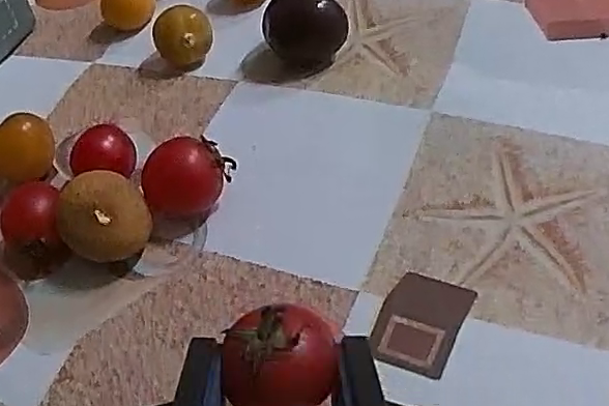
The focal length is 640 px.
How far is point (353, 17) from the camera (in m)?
0.219
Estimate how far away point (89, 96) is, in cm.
22.1
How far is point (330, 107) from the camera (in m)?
0.193
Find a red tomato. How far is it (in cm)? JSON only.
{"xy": [279, 363], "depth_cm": 10.3}
